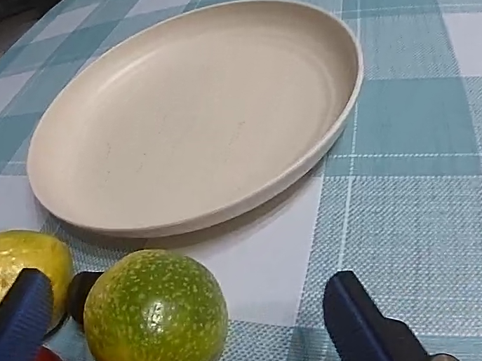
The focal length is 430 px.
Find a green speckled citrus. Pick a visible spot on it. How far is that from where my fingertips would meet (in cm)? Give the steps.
Where the fingertips would meet: pixel (190, 288), depth ≈ 12.9 cm
Green speckled citrus: pixel (156, 315), depth ≈ 11.9 cm
Forward = object depth - fingertip depth = 11.9 - 12.9 = -1.0 cm
Right of the fingertips ≈ -1.0 cm
Down from the fingertips ≈ 0.5 cm
Total distance = √(forward² + right² + down²) = √((-1.0)² + (-1.0)² + 0.5²) = 1.5 cm
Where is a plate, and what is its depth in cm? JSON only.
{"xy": [199, 118], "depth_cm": 24.6}
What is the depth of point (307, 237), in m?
0.169
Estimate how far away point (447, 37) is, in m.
0.224
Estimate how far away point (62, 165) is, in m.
0.253
